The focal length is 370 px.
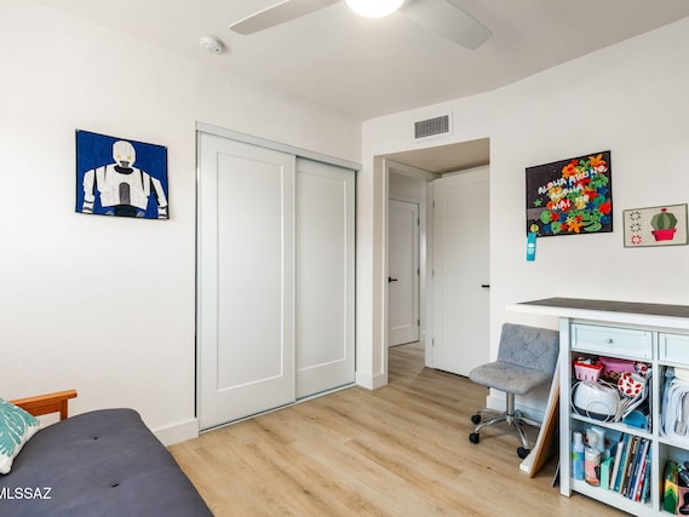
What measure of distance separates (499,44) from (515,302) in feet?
5.76

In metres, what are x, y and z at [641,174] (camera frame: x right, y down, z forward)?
(1.76, -0.50, 2.25)

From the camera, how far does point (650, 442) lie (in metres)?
1.76

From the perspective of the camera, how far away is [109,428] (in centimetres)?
152

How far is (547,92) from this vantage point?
2.63 m

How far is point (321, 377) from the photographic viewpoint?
3331mm

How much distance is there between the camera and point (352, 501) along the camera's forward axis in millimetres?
1856

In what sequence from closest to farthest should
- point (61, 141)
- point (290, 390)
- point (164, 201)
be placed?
point (61, 141)
point (164, 201)
point (290, 390)

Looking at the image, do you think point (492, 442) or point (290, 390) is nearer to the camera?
point (492, 442)

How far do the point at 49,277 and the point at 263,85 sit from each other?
193cm

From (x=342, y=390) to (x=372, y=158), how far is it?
2.21 m

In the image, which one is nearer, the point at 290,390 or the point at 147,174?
the point at 147,174

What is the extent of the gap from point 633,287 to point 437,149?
1.77 m

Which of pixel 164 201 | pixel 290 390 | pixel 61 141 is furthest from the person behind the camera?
pixel 290 390

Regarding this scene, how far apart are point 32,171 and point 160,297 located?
95 cm

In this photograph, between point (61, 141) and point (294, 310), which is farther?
point (294, 310)

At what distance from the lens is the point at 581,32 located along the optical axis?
7.15 feet

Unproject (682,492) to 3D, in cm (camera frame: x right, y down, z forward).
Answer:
(147, 102, 165)

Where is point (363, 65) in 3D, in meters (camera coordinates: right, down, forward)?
(0.13, -1.31, 2.51)

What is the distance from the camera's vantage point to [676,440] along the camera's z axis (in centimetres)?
167

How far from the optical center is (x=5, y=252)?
71.0 inches

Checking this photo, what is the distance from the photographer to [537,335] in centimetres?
261

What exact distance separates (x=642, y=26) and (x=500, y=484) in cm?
267
